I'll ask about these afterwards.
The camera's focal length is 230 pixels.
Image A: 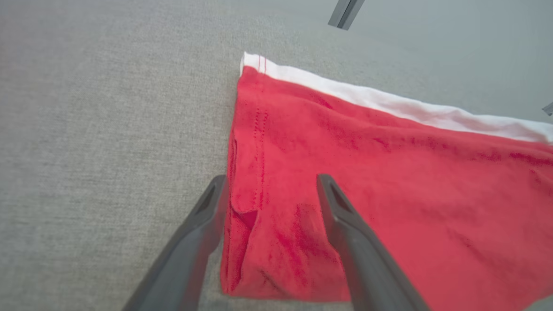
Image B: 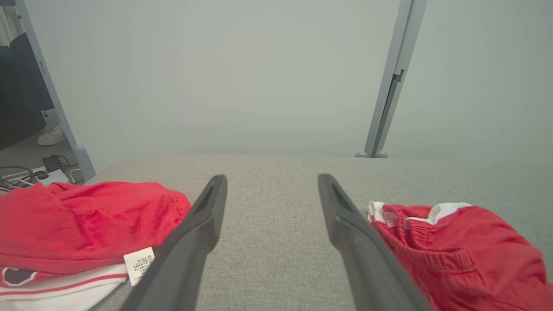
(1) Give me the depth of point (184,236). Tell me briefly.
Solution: From the lens, point (184,236) is about 70 mm away.
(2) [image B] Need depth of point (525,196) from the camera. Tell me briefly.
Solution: Point (525,196) sits 356 mm from the camera.
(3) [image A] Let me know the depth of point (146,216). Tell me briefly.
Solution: The distance from the camera to point (146,216) is 109 mm.
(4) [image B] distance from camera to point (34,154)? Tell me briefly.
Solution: Point (34,154) sits 1168 mm from the camera.
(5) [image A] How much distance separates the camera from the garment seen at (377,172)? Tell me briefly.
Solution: Seen from the camera, the garment seen at (377,172) lies at a depth of 151 mm.
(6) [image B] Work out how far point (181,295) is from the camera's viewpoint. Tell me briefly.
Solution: The depth of point (181,295) is 58 mm.
